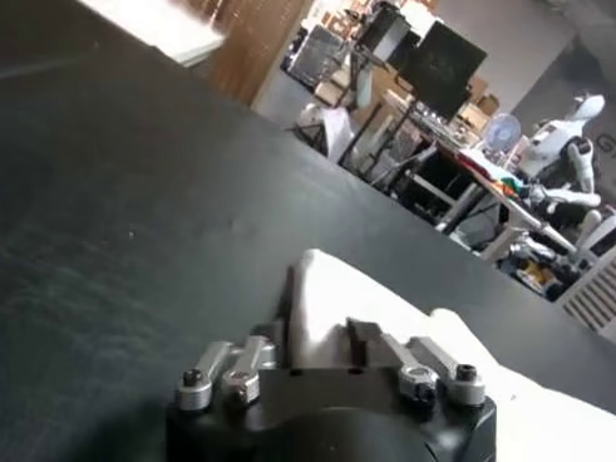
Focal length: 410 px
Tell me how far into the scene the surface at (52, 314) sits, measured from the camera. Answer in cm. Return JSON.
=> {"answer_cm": 16.9}
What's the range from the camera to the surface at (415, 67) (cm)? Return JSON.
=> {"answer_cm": 217.6}
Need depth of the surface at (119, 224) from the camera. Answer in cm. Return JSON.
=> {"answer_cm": 23.5}
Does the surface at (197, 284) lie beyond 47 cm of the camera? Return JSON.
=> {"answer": false}
